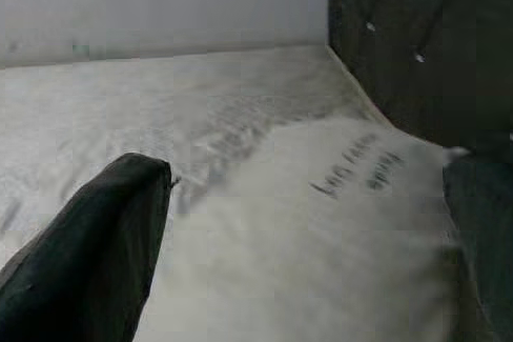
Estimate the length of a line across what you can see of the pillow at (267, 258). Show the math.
True size ≈ 28.9 cm
Opposite edges: (165, 258), (456, 258)
Size in pixels = 456 - 165 = 291 px
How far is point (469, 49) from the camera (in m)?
0.584
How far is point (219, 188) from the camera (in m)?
0.506
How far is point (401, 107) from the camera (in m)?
0.835
